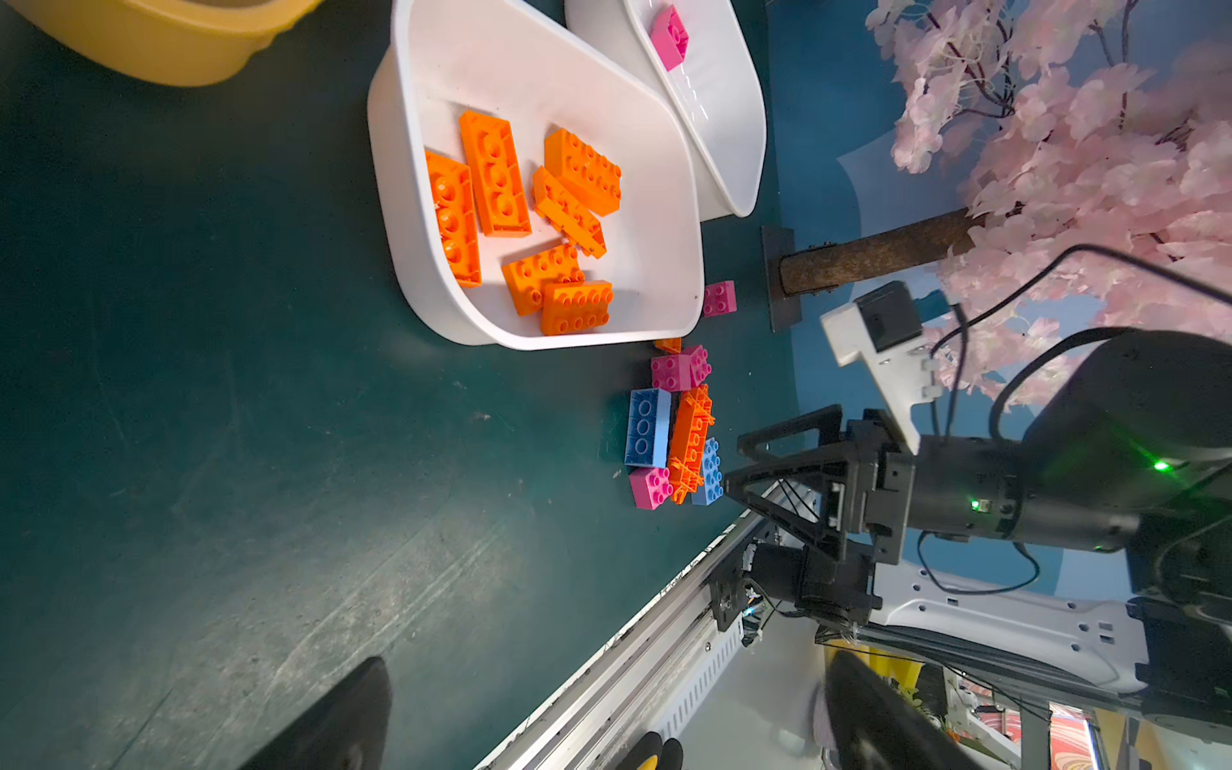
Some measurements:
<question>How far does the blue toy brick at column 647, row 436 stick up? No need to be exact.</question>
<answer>3 cm</answer>
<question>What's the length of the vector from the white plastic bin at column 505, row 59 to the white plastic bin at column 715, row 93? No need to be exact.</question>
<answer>30 cm</answer>
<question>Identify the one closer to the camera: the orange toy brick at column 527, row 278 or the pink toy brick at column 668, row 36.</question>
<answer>the orange toy brick</answer>
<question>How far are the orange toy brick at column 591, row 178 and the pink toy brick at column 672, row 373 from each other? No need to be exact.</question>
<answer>17 cm</answer>
